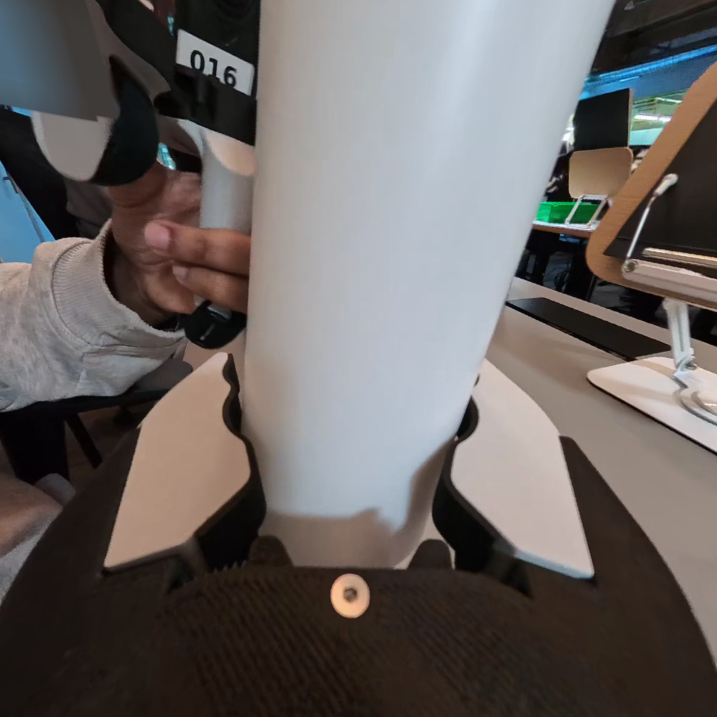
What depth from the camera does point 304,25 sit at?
0.054 m

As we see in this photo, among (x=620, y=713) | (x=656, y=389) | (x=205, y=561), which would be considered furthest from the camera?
(x=656, y=389)

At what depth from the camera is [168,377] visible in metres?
0.325

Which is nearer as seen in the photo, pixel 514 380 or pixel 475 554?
pixel 475 554

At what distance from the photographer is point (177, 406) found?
0.303 ft

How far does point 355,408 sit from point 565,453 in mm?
55

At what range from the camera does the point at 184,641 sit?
0.043 m

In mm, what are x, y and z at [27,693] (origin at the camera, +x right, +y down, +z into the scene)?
(-44, 45, 41)

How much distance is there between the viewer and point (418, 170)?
0.057 m

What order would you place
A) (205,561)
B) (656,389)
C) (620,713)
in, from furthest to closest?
(656,389), (205,561), (620,713)

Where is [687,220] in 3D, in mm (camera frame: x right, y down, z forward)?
(305, -126, 314)

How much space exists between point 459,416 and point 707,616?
0.766 feet

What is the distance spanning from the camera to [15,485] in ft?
0.851

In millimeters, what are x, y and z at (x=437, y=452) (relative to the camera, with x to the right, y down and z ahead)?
(22, 26, 90)

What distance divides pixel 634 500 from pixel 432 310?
0.298 m

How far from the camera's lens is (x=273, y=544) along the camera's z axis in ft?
0.192

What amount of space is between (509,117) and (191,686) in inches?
3.74

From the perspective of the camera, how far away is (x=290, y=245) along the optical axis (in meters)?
0.066

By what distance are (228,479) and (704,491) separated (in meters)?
0.369

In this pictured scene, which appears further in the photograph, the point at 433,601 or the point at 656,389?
the point at 656,389

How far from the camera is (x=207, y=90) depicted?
0.148 metres

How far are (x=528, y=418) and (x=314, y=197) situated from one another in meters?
0.081

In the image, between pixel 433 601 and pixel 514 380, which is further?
pixel 514 380
